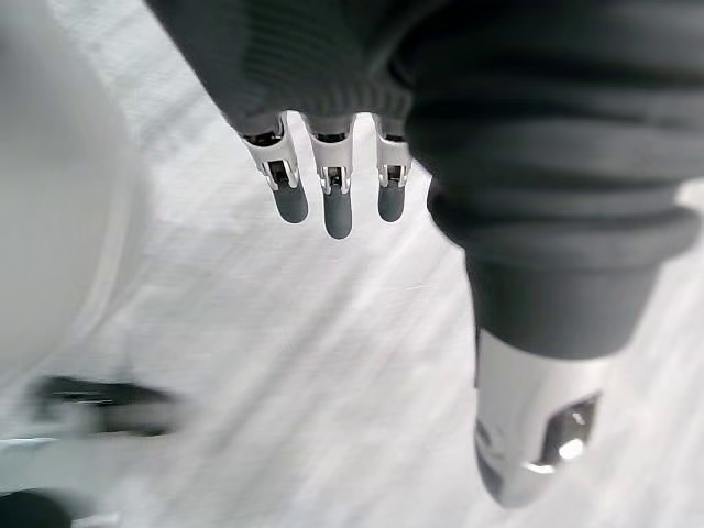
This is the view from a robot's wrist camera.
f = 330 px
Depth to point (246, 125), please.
3.9 inches
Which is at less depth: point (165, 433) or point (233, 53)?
point (233, 53)
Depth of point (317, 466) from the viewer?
22.6 inches
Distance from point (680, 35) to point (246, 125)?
3.8 inches
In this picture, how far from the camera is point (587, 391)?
2.4 inches
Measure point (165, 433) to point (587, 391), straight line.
22.6 inches
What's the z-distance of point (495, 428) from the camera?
2.9 inches
